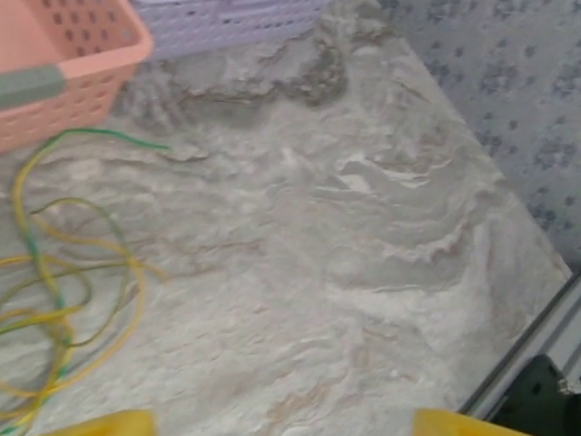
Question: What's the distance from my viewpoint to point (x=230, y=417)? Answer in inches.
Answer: It's about 12.1 in away.

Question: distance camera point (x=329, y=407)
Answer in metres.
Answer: Estimated at 0.345 m.

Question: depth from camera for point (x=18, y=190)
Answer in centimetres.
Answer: Around 30.5 cm.

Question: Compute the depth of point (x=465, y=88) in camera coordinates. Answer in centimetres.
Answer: Somewhere near 68.3 cm.

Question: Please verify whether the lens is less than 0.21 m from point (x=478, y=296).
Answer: No.

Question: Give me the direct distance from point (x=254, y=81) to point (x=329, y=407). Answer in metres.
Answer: ~0.283 m

